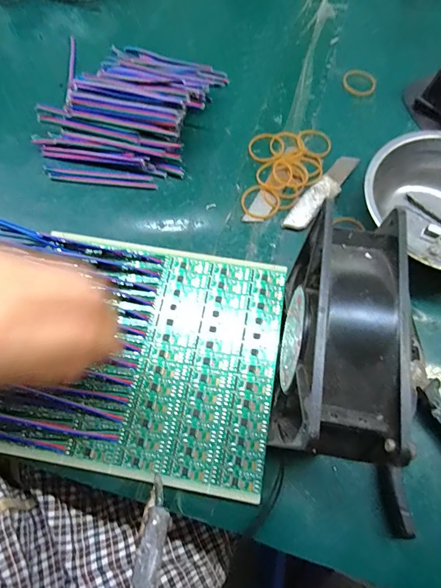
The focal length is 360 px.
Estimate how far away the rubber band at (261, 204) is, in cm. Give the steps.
Edges: (266, 192), (247, 222)
Real size ≈ 3.2 cm
Size in pixels = sqrt((266 - 247)^2 + (222 - 192)^2) = 36 px
Distance from the camera = focal length * real size / size in pixels = 360 * 3.2 / 36 = 32.0 cm
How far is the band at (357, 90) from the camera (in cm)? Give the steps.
Edges: (342, 83), (376, 83)
Real size ≈ 3.6 cm
Size in pixels = 376 - 342 = 34 px
Distance from the camera = focal length * real size / size in pixels = 360 * 3.6 / 34 = 38.1 cm
